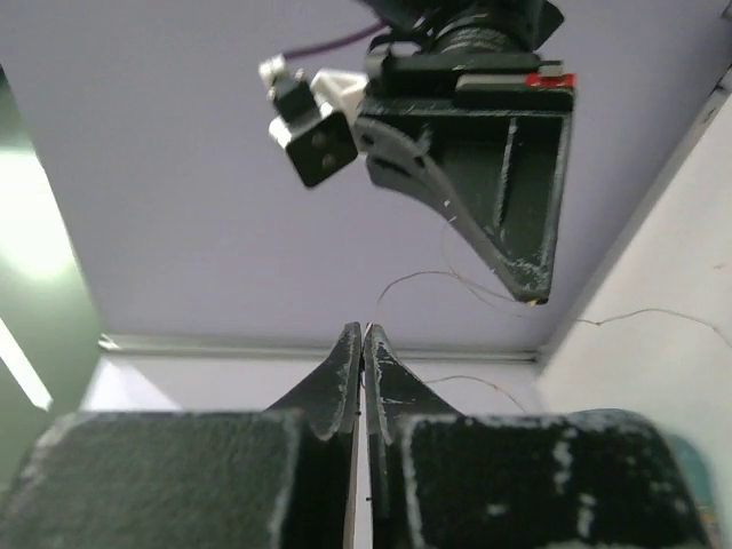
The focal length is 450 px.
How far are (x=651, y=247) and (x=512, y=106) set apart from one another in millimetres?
632

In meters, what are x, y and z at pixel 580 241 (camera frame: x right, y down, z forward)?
(0.399, -0.068, 0.842)

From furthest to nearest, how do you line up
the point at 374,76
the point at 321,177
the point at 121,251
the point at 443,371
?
the point at 443,371 > the point at 121,251 > the point at 321,177 > the point at 374,76

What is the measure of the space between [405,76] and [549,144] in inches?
2.96

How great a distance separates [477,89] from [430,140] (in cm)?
3.0

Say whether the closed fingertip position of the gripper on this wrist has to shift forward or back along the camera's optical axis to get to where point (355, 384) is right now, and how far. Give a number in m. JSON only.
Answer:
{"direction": "back", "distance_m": 0.057}

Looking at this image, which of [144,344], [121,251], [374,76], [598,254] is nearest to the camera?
[374,76]

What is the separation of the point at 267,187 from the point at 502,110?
0.560 meters

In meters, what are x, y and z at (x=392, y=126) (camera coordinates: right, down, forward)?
(0.011, -0.075, 0.220)

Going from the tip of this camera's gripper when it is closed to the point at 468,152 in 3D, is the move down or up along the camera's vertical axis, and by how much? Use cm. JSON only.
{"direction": "up", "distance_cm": 7.8}

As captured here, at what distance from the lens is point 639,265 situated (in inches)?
28.59

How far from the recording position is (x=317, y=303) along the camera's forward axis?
907mm

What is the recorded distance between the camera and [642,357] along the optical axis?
0.710 metres

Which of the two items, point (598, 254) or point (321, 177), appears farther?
point (598, 254)

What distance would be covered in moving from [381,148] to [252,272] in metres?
0.649

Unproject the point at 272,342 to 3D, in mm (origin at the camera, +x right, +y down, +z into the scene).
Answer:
(-213, 141, 979)

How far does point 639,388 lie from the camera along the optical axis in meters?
0.712

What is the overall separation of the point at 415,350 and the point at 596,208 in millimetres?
481

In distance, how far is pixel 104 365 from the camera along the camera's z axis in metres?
0.908

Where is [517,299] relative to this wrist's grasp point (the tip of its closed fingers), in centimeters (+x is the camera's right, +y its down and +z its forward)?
(6.5, -0.9, 4.1)

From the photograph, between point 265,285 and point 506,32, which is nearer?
point 506,32

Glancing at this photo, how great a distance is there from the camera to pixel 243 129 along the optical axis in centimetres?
64.3

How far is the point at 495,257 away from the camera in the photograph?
194 millimetres

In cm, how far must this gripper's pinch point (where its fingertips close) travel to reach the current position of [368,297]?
75.6

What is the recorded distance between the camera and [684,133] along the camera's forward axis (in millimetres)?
688

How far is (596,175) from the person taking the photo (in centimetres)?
74.3

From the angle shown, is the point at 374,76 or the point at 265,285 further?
the point at 265,285
